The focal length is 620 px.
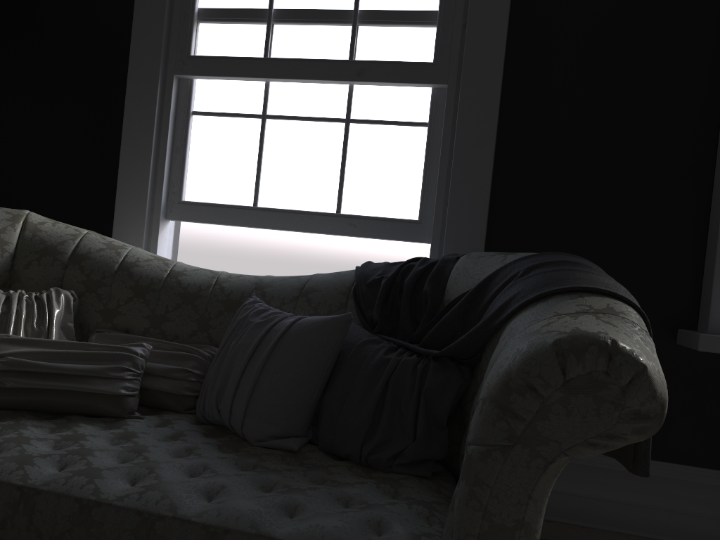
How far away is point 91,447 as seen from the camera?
5.67 feet

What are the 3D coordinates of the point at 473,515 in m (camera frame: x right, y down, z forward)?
(0.23, 0.47, 1.25)

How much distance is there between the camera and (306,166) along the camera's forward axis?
9.99 feet

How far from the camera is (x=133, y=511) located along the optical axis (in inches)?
56.7

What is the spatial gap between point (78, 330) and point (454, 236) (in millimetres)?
1632

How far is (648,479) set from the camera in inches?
107

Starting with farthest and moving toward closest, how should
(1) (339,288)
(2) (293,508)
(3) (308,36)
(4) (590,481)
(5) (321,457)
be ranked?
(3) (308,36) → (4) (590,481) → (1) (339,288) → (5) (321,457) → (2) (293,508)

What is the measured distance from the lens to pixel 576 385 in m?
1.21

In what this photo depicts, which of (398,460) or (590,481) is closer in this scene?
(398,460)

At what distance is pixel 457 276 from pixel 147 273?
1.28 metres

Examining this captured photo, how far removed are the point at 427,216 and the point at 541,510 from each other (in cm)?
182

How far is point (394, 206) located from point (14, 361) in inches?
67.0

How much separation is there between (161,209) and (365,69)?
47.8 inches

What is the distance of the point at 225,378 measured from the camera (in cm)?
204

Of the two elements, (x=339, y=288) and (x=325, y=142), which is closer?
(x=339, y=288)

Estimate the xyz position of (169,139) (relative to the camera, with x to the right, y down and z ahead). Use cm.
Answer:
(-96, -72, 313)

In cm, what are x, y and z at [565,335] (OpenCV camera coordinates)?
(41, 10, 123)

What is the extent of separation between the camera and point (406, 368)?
188cm

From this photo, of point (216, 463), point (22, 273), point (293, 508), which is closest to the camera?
point (293, 508)

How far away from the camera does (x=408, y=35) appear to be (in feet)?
9.47

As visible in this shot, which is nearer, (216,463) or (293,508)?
(293,508)

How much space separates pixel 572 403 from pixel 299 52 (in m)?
2.35

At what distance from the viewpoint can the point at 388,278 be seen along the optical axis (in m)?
2.24
